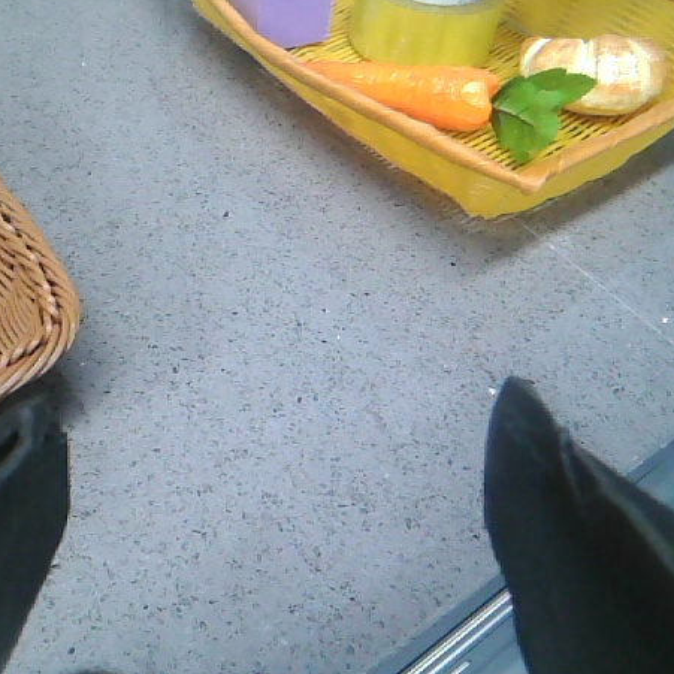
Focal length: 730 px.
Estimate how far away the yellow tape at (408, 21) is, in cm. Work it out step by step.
True size ~ 10.7 cm
Opposite edges: (351, 17), (499, 17)
Size in the image = 499 - 351 = 148 px
Depth = focal length * true size / size in the image = 730 * 10.7 / 148 = 52.8 cm
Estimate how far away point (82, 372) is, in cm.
34.8
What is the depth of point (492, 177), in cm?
36.2
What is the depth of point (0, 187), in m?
0.33
